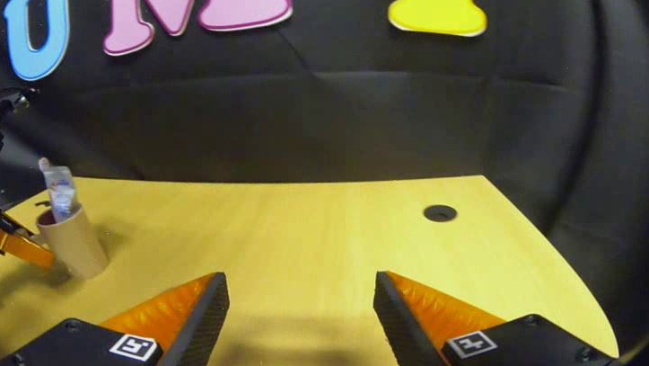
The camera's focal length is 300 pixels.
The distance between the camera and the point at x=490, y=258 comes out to thirty centimetres.
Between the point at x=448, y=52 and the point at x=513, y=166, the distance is twenty-eight centimetres.
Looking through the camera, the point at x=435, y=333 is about nine centimetres away.
